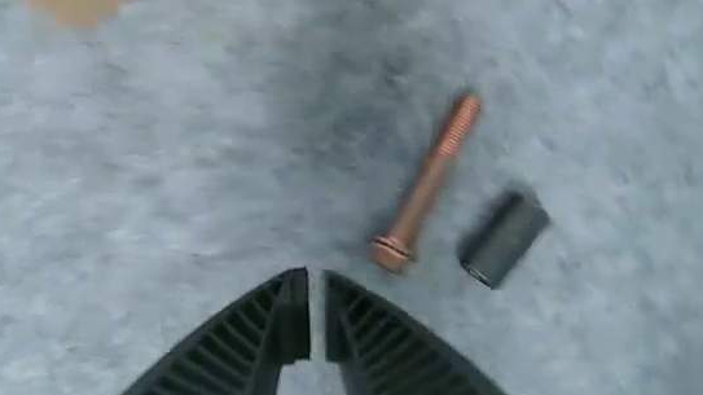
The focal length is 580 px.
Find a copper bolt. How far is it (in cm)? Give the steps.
Position in the image: (392, 250)
Edges: (383, 265), (480, 103)
Apparent span = sqrt((480 - 383)^2 + (265 - 103)^2) = 189 px
Actual span ≈ 7.5 cm
Distance = focal length * actual span / apparent span = 580 * 7.5 / 189 = 23.0 cm
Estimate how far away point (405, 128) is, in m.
0.231
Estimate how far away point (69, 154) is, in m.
0.225
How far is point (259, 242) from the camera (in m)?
0.226
